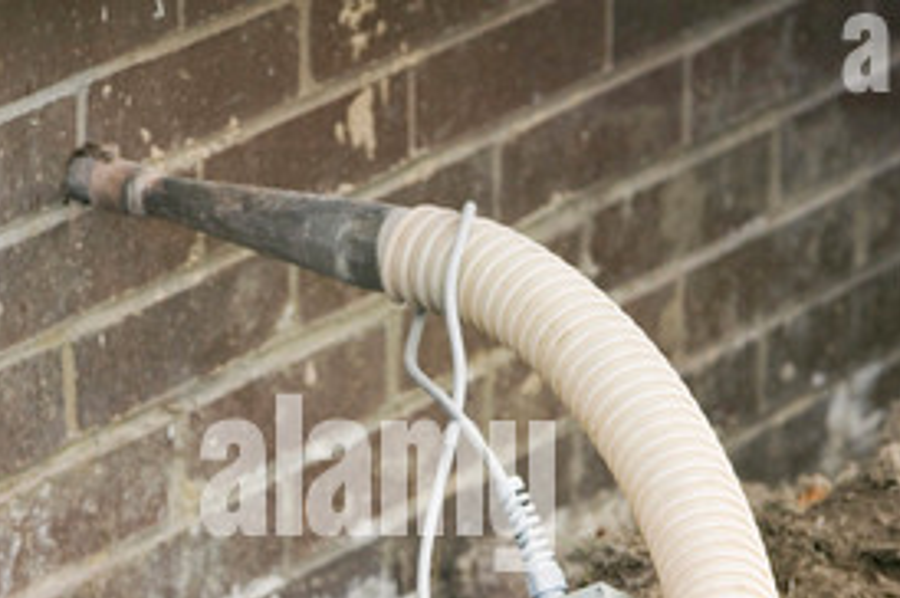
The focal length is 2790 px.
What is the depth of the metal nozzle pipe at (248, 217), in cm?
324.4
